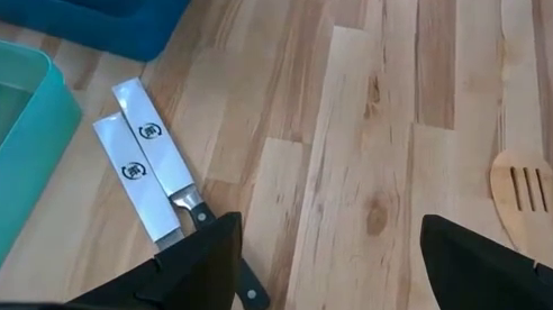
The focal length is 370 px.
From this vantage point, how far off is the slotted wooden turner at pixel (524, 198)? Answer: 12.9 inches
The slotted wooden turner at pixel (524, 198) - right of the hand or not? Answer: Yes
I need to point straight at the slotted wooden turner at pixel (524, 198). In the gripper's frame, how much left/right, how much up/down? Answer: 7.5 inches to the right and 3.0 inches down
